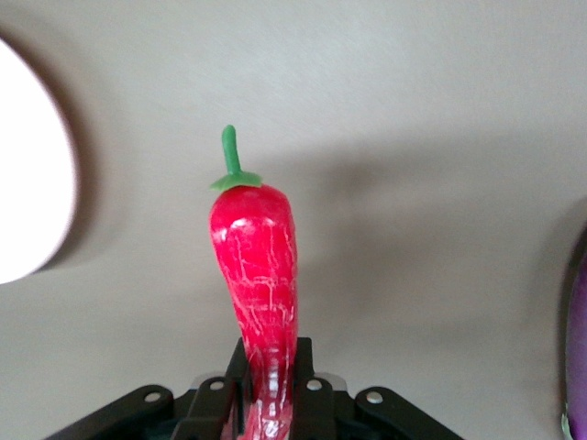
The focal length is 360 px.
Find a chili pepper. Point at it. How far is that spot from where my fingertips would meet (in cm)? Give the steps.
Where the fingertips would meet: pixel (274, 358), depth: about 16.4 cm
Chili pepper: pixel (251, 220), depth: about 11.0 cm
Forward = object depth - fingertip depth = 11.0 - 16.4 = -5.4 cm
Right of the fingertips: about -0.3 cm
Down from the fingertips: about -6.3 cm
Distance = sqrt(forward^2 + right^2 + down^2) = sqrt((-5.4)^2 + (-0.3)^2 + (-6.3)^2) = 8.3 cm
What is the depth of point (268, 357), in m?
0.129
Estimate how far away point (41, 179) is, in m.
0.264
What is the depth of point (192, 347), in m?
0.303
